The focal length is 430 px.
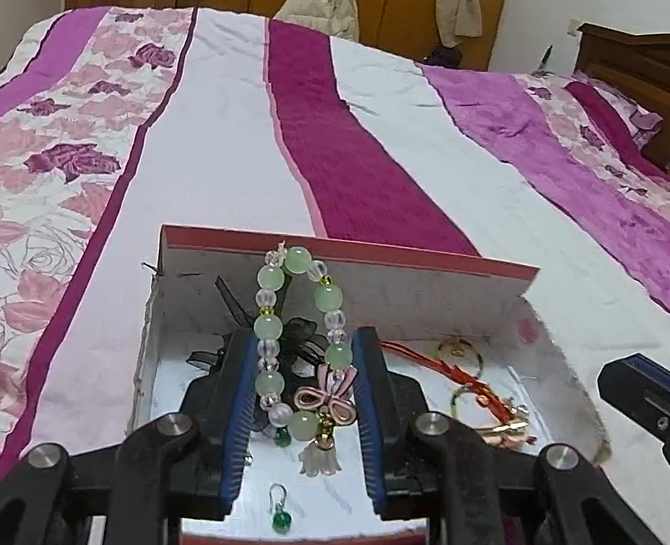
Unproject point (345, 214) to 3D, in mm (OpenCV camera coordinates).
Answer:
(12, -62, 466)

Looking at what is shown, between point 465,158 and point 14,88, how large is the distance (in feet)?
2.946

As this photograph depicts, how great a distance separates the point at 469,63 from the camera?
2465 mm

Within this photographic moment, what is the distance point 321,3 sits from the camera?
2015mm

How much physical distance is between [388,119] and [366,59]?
31.9 cm

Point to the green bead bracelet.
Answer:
[269,330]

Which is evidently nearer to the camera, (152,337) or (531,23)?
(152,337)

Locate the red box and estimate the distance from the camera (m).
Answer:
(350,252), 0.267 m

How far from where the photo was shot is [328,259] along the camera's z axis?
26.7cm

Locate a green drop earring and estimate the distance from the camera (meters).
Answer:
(279, 512), 0.196 meters

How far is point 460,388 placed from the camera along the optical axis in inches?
11.75

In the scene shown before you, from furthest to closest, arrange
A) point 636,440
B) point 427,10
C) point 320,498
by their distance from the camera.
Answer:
point 427,10 > point 636,440 > point 320,498

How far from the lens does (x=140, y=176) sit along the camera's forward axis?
43.4cm

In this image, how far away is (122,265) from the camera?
1.027ft

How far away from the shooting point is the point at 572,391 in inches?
10.50

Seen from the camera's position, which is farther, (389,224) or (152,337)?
(389,224)

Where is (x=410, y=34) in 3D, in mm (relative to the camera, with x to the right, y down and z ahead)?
(487, -1427, 2314)

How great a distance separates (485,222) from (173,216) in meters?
0.383

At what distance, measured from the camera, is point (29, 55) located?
0.736 metres

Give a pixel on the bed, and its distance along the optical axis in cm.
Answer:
(378,119), 88.3 cm

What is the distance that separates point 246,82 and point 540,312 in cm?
76.1
